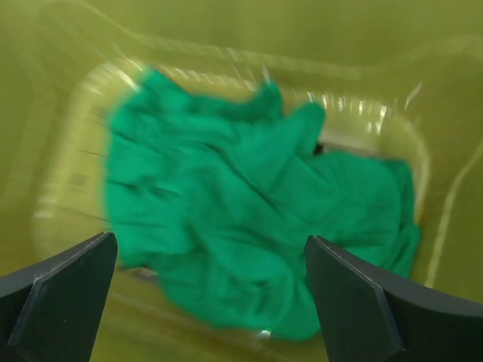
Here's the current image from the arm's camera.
- How far the fingers are from the green cloth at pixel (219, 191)?
- 12.3 cm.
